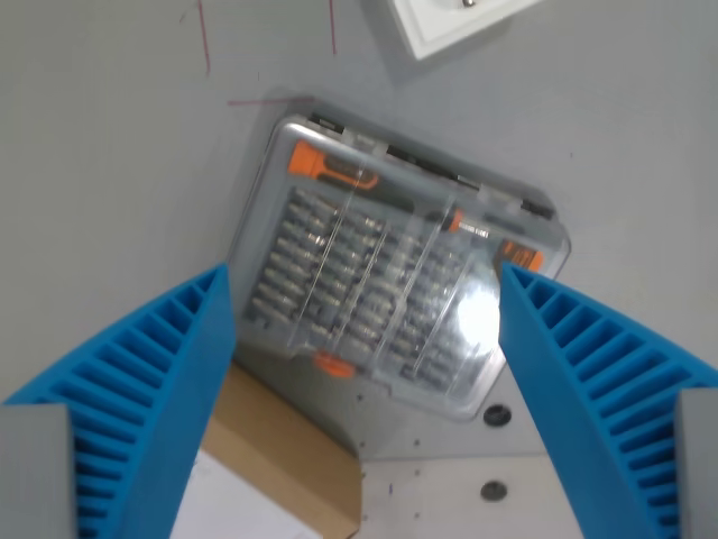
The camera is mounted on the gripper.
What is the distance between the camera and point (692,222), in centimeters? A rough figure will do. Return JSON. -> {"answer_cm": 39}
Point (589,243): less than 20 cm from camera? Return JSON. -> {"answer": false}
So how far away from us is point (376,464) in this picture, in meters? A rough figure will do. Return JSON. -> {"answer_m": 0.45}
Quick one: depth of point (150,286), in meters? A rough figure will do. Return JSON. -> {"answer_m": 0.40}
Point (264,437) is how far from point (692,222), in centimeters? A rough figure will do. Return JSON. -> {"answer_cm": 27}
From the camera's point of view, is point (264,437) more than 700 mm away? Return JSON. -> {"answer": false}
